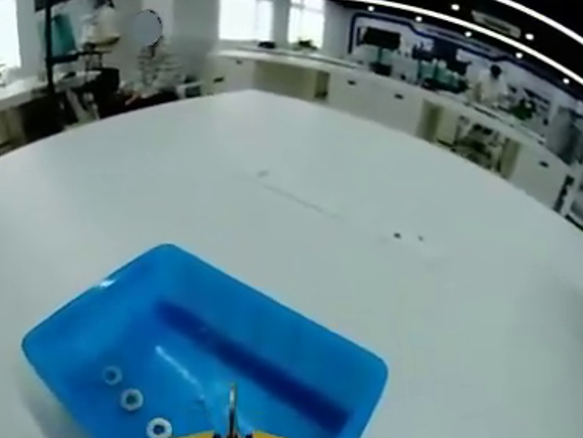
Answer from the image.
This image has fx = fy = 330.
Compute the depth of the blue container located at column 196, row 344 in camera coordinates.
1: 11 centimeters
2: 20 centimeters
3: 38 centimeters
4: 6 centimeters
2
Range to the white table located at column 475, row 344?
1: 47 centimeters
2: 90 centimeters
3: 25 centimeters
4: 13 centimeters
3
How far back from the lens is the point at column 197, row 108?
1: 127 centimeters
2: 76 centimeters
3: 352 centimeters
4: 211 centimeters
2
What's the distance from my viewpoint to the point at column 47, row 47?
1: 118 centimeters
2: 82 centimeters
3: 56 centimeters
1
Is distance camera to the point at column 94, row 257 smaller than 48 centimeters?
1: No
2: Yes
2
